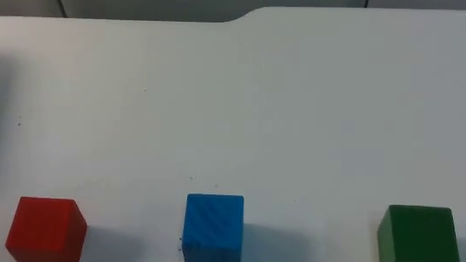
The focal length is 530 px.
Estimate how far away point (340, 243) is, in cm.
47.4
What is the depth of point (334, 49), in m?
0.606
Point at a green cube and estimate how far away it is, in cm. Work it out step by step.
Location: (419, 243)
Endpoints: (378, 245), (457, 245)
Size in pixels = 457 − 378 = 79 px
True size ≈ 6.3 cm
Distance = focal length × true size ÷ size in pixels = 530 × 6.3 ÷ 79 = 42.3 cm
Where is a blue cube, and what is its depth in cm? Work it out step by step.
Location: (215, 232)
Endpoints: (183, 230), (242, 235)
Size in pixels = √((242 − 183)² + (235 − 230)²) = 59 px
True size ≈ 4.9 cm
Distance = focal length × true size ÷ size in pixels = 530 × 4.9 ÷ 59 = 44.0 cm
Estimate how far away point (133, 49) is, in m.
0.633
